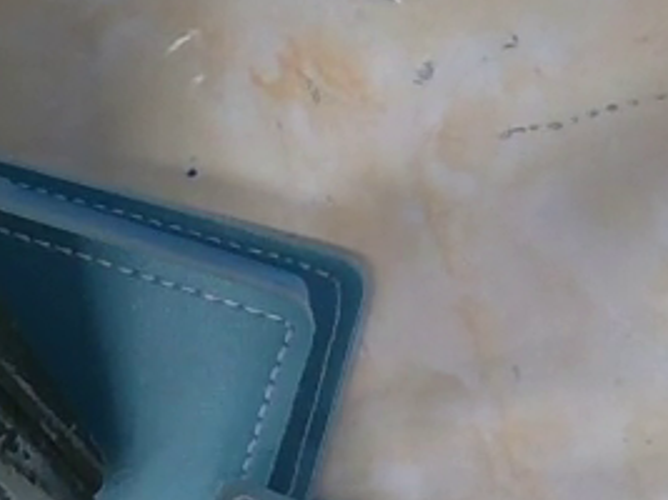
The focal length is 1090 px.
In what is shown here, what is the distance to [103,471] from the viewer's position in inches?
6.03

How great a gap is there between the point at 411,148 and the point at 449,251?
16 mm

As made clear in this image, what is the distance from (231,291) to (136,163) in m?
0.03

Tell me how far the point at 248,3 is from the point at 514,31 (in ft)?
0.12

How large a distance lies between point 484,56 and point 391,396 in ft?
0.17

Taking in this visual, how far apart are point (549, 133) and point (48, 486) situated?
81mm

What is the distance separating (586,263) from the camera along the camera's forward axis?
0.15 m

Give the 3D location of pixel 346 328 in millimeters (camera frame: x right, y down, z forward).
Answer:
(2, 12, 160)

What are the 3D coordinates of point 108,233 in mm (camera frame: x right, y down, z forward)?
(-31, -2, 147)

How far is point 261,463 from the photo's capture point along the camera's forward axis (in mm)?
150

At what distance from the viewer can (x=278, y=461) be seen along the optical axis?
15.1 centimetres

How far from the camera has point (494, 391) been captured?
0.531 feet

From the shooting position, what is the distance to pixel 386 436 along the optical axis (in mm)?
167

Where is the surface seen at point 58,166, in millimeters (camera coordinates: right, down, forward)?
(-41, -12, 162)

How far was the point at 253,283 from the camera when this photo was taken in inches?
5.71

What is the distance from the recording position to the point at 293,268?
0.16m

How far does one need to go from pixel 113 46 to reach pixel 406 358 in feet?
0.20

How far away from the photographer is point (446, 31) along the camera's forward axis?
149mm
